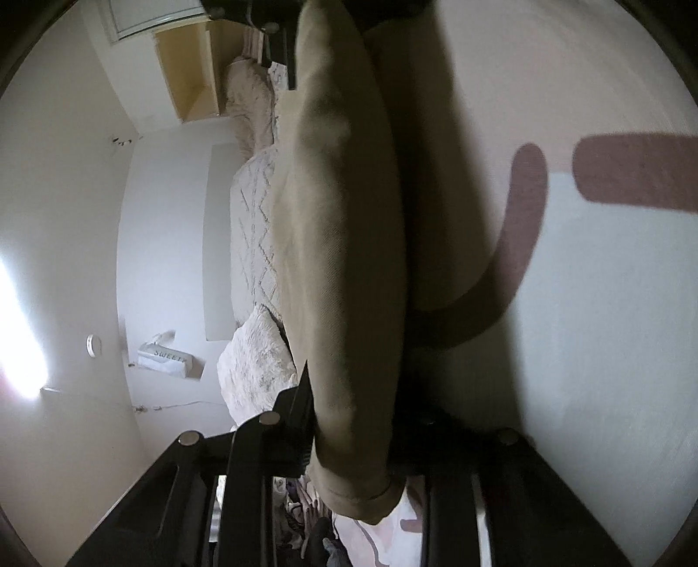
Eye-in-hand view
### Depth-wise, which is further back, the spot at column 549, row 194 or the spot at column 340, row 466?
spot at column 340, row 466

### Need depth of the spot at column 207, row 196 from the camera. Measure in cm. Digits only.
125.9

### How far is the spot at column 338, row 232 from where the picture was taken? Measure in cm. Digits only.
6.4

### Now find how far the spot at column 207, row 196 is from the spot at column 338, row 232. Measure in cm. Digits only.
151.8

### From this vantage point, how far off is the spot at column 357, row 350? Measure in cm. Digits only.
6.6

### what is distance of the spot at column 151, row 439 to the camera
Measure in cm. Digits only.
105.8

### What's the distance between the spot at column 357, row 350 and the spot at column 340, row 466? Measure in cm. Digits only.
3.9

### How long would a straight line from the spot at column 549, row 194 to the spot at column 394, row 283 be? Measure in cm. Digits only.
4.3

